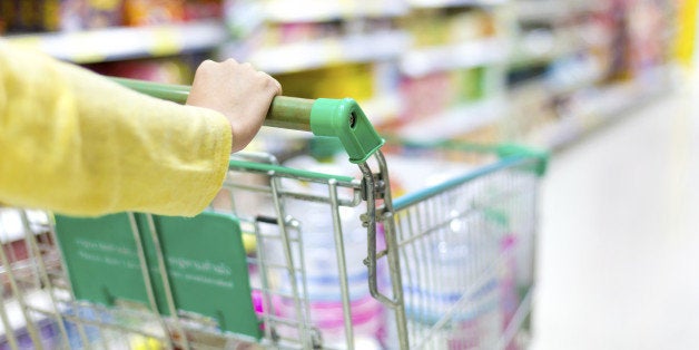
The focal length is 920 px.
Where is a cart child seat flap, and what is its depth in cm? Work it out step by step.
Position in the image: (185, 265)
Opposite edges: (58, 241), (249, 285)
Span in the image = √((249 - 58)² + (285 - 241)²) = 196 px
Real span ≈ 26.0 cm
Distance from the camera = focal length · real span / span in the image = 920 · 26.0 / 196 = 122.0 cm
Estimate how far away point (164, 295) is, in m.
1.250
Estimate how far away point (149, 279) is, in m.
1.237
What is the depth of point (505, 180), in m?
1.550
